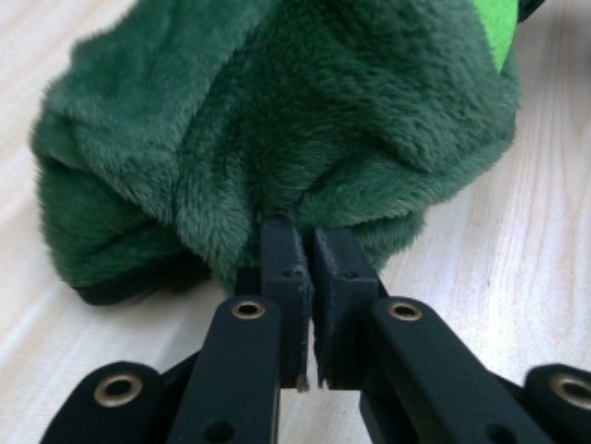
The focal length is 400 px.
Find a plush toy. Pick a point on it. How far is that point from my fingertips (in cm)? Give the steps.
Where the fingertips would meet: at (300, 248), depth ≈ 11.4 cm
Plush toy: at (316, 111), depth ≈ 10.3 cm
Forward = object depth - fingertip depth = 10.3 - 11.4 = -1.1 cm
Right of the fingertips ≈ 0.3 cm
Down from the fingertips ≈ -3.6 cm
Distance = √(forward² + right² + down²) = √((-1.1)² + 0.3² + (-3.6)²) = 3.8 cm
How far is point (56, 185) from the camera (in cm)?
11.8
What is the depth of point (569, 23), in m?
0.23
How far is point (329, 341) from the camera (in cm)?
7.7
